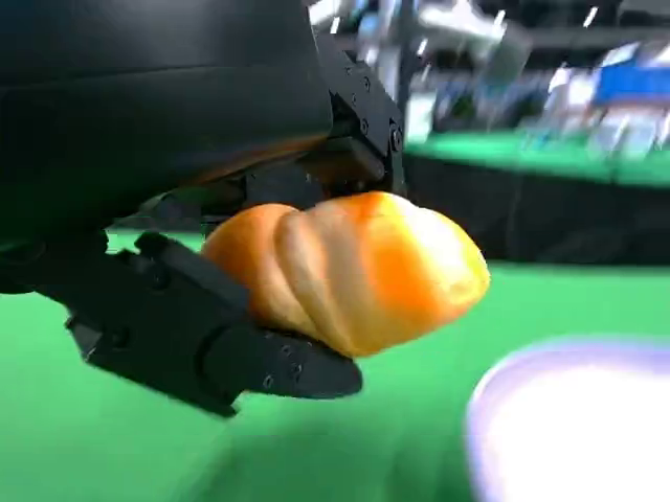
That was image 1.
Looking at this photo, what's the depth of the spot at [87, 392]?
23.7 cm
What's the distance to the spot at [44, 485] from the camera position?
17.3 cm
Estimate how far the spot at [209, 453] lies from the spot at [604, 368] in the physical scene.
22.1 cm
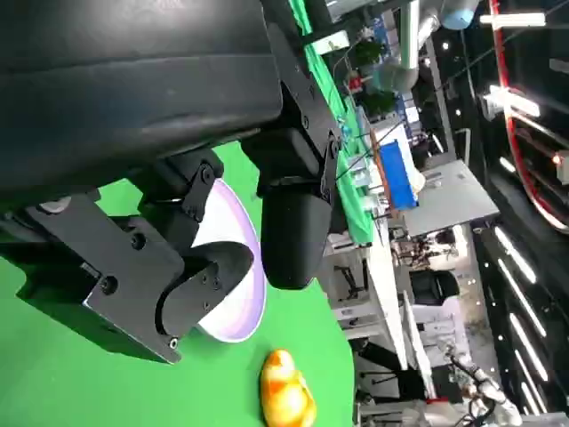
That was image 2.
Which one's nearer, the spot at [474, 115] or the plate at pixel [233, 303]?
the plate at pixel [233, 303]
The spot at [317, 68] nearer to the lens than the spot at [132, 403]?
no
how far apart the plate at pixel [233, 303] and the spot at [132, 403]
17.0 cm
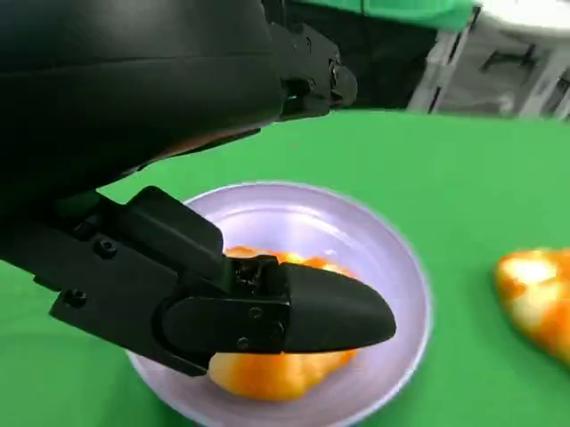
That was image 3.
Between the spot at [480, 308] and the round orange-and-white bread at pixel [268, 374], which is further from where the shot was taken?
the spot at [480, 308]
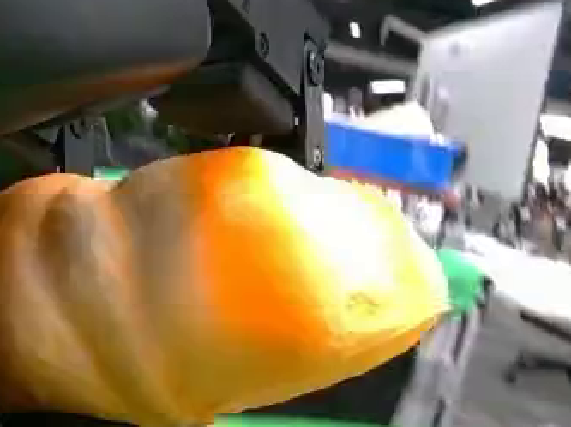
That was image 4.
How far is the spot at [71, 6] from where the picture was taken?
6.9 cm
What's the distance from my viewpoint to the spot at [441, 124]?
155.1 cm
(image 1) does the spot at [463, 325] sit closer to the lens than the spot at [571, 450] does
no
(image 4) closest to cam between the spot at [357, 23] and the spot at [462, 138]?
the spot at [462, 138]
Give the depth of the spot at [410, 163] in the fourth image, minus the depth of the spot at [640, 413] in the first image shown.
79.0 cm
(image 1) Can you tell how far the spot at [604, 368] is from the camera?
23.7 cm
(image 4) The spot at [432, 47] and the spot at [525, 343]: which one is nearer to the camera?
the spot at [432, 47]
